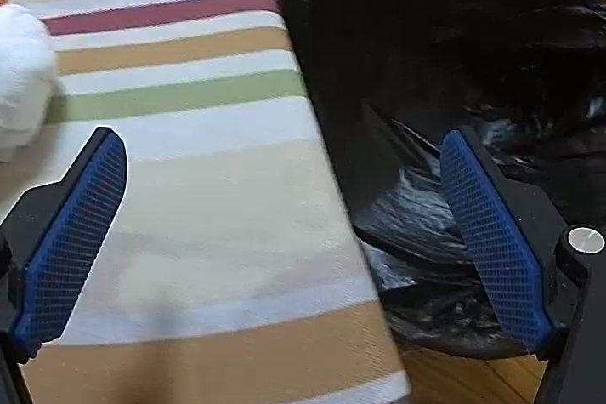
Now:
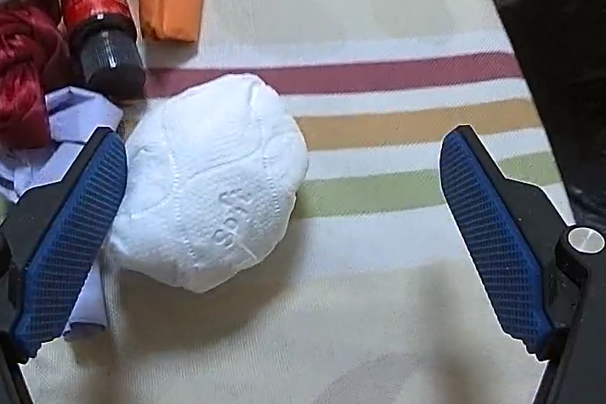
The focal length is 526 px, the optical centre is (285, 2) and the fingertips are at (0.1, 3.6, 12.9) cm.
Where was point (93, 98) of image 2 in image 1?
out of view
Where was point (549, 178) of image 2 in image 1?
[290, 90]
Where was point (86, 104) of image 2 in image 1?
out of view
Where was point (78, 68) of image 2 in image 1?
out of view
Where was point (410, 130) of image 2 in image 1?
[155, 55]
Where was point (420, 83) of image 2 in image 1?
[172, 19]
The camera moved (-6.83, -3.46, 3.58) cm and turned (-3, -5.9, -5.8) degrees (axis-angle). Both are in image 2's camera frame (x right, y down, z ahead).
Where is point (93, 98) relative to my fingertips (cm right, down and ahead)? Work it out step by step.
Same point in image 1: out of view, so can't triangulate
Depth by eye ≈ 14.3 cm
Right of the camera ≈ -5.5 cm
Down from the camera ≈ 2.8 cm
Offset = (right, down, depth) − fingertips = (-5.5, 2.8, 14.3) − (0.1, 3.6, 12.9) = (-5.6, -0.8, 1.4) cm
Would the fingertips close on that exact spot? no
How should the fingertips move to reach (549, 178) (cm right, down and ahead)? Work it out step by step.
Same point in image 1: (290, 90)
Lens distortion: too large to triangulate
Depth by eye ≈ 14.8 cm
Right of the camera ≈ 8.6 cm
Down from the camera ≈ 5.7 cm
Offset = (right, down, depth) − fingertips = (8.6, 5.7, 14.8) − (0.1, 3.6, 12.9) = (8.5, 2.1, 1.9) cm
Would the fingertips close on that exact spot? no
